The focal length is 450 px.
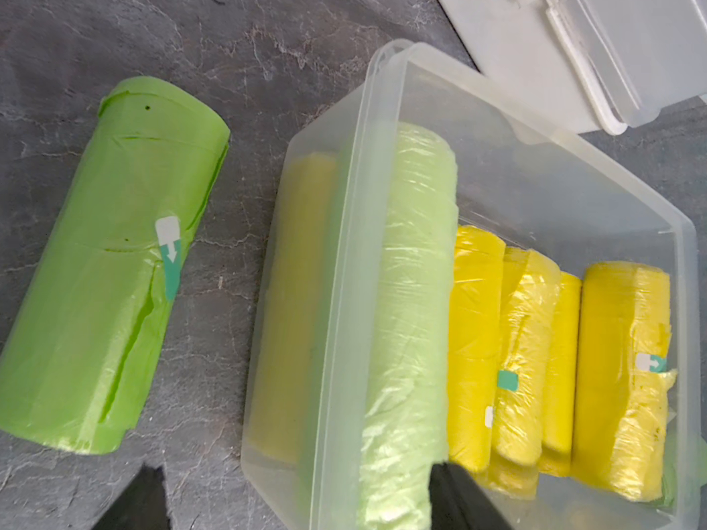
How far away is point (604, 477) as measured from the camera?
0.31 metres

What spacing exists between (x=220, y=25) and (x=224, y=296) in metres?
0.13

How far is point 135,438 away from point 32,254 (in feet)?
0.28

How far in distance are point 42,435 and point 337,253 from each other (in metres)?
0.11

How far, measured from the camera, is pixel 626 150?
20.70 inches

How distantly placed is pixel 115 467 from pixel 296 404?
83 mm

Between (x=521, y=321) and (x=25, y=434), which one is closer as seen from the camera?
(x=25, y=434)

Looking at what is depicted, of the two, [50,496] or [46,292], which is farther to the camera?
[50,496]

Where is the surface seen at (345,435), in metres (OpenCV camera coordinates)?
(-0.004, 0.051, 0.148)

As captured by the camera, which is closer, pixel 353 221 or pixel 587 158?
pixel 353 221

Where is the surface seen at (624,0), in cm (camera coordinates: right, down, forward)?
(15.4, -14.5, 27.8)

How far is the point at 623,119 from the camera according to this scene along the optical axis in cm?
32.8

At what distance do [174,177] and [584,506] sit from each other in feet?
1.00

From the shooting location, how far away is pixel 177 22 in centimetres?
20.5

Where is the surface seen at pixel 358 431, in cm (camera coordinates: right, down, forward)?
(0.1, 5.0, 14.8)

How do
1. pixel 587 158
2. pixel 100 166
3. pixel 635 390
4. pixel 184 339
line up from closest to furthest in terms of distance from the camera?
pixel 100 166
pixel 184 339
pixel 587 158
pixel 635 390

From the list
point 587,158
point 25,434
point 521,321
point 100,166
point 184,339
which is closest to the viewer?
point 25,434

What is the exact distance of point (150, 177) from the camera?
15.3 centimetres

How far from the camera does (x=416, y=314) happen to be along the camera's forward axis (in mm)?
166

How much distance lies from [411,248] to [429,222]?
1.4cm

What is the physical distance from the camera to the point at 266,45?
0.778 ft

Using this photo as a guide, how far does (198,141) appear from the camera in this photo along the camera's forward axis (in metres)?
0.17

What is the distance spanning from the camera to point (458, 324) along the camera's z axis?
0.26 metres
